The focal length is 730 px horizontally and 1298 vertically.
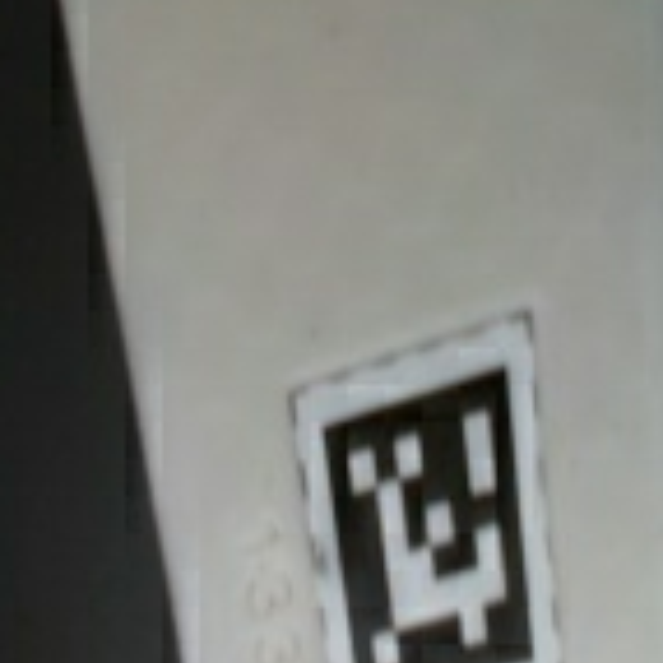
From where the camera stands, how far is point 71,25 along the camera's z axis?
2.81 inches

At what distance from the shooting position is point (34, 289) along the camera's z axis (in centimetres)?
26.7

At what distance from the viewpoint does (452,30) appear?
6.8 cm

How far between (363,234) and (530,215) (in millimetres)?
16

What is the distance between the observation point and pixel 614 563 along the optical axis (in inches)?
2.93

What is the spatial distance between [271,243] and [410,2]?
0.061 ft

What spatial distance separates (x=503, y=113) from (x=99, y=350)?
225mm

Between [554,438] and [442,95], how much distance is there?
0.074 ft

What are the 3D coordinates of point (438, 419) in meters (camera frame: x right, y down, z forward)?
(0.011, 0.005, 0.074)

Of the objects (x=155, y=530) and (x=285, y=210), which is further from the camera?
(x=155, y=530)

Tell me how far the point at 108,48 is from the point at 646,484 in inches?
2.28

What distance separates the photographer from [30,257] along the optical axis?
0.264 metres

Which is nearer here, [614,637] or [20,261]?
[614,637]

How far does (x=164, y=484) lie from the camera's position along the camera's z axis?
77mm

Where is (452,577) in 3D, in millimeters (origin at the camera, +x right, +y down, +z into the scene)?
(13, 15, 77)

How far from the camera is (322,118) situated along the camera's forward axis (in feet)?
0.231

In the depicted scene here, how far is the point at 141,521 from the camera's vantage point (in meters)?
0.286

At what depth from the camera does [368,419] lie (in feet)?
0.245

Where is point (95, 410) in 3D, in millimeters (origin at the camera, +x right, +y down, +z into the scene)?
(-86, 16, 277)

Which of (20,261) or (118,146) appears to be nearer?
(118,146)
